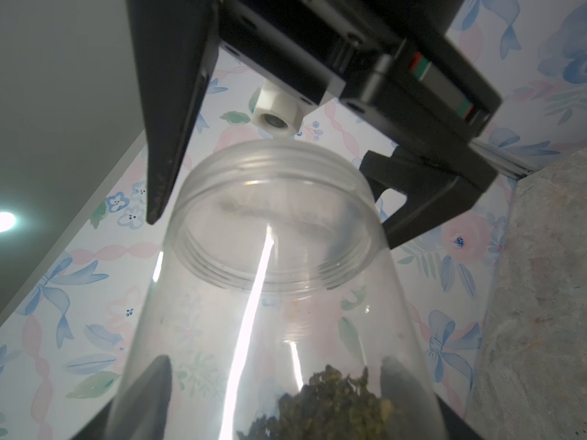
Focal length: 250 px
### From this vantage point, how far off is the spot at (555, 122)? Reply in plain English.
59.8 cm from the camera.

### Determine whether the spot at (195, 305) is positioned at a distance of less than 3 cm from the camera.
Nope.

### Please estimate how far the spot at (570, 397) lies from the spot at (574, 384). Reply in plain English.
Just about 1.9 cm.

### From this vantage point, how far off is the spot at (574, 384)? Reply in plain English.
The spot at (574, 384) sits about 37.7 cm away.

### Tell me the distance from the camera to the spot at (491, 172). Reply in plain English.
9.5 cm or so.

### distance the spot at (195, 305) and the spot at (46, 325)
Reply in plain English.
About 69.3 cm.

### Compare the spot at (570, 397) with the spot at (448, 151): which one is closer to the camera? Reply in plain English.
The spot at (448, 151) is nearer the lens.

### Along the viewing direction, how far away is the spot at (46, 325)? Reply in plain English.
Roughly 49.7 cm from the viewpoint.

